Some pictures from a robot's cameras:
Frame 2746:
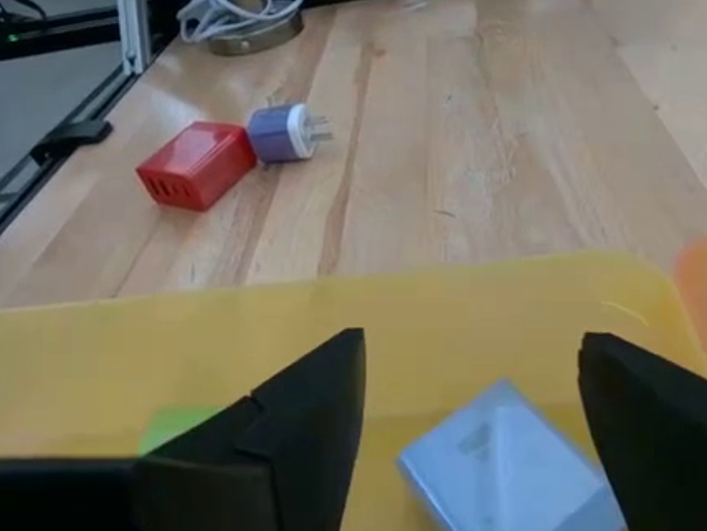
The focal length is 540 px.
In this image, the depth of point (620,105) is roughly 31.2 centimeters.
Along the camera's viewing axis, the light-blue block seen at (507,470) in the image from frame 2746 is 15.2 centimeters out.
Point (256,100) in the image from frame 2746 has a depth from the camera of 43.3 centimeters.
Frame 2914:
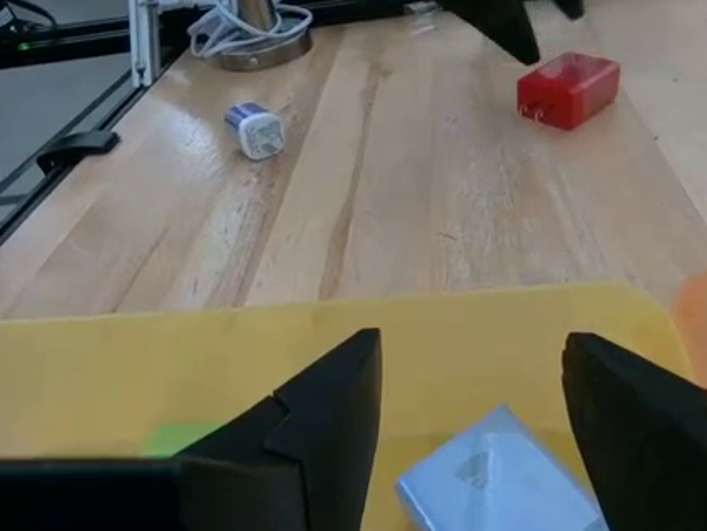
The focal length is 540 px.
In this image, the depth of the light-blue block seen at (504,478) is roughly 15.7 centimeters.
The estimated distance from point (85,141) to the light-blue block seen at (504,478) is 41.9 centimeters.
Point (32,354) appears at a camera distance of 20.2 centimeters.
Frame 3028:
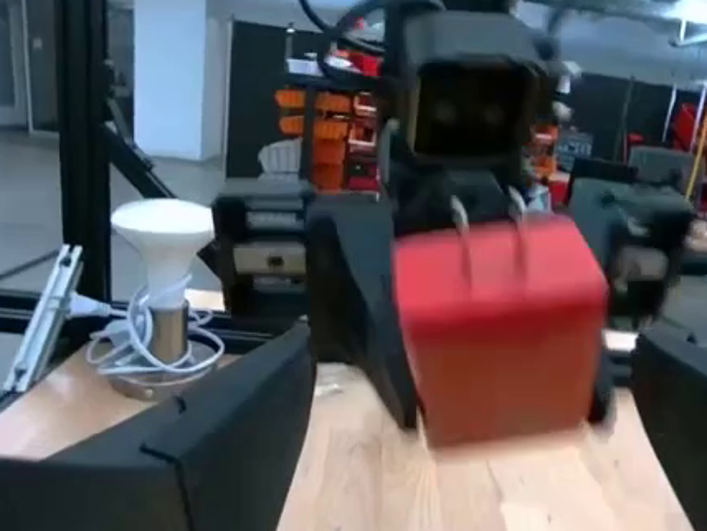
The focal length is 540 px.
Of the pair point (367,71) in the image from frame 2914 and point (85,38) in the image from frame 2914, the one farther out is point (85,38) in the image from frame 2914.
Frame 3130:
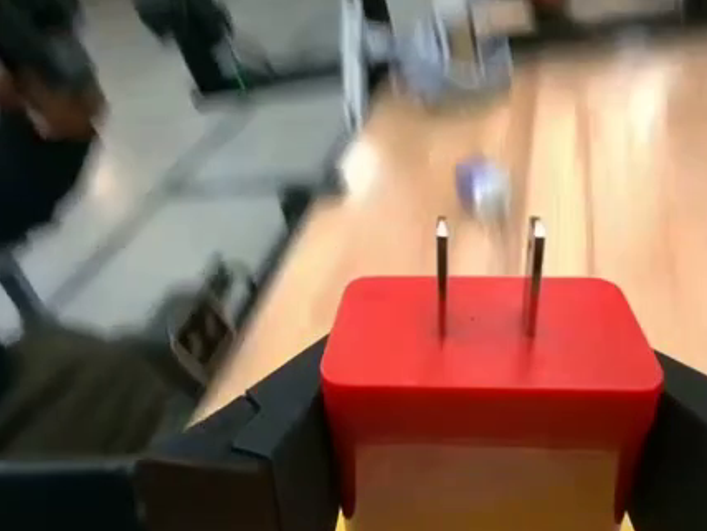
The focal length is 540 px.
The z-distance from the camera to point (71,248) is 232.9 centimeters.
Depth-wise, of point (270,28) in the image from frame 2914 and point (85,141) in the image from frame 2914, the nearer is point (85,141) in the image from frame 2914.
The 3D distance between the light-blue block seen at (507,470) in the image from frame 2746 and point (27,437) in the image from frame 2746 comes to 18.7 centimeters.
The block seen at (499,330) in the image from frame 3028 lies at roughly 11.2 centimeters from the camera.
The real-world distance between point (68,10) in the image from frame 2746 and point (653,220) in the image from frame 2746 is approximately 71.5 centimeters.
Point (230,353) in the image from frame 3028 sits 61.2 centimeters from the camera.
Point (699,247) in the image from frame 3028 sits 205.7 centimeters from the camera.
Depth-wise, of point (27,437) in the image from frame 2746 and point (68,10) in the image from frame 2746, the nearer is point (27,437) in the image from frame 2746.
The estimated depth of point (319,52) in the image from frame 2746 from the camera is 47.8 centimeters.
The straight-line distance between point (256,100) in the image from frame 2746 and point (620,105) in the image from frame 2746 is 27.1 centimeters.
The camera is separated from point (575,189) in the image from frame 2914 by 28.9 centimeters.
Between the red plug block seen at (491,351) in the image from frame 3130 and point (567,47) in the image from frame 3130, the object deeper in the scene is point (567,47) in the image from frame 3130.
